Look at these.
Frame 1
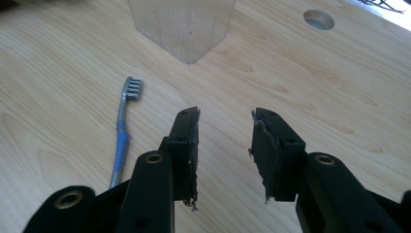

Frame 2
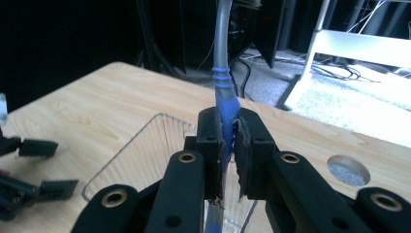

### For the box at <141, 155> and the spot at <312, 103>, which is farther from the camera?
the spot at <312, 103>

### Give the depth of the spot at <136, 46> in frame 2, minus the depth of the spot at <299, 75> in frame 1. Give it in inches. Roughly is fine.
41 inches

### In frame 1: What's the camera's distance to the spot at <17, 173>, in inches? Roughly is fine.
7 inches

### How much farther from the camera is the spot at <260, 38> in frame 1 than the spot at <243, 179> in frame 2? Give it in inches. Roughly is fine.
8 inches

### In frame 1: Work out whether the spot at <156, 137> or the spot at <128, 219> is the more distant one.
the spot at <156, 137>

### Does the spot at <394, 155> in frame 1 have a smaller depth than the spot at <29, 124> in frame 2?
yes

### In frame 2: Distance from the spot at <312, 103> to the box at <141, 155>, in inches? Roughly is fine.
56 inches

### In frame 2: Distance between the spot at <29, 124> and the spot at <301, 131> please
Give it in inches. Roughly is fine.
18 inches

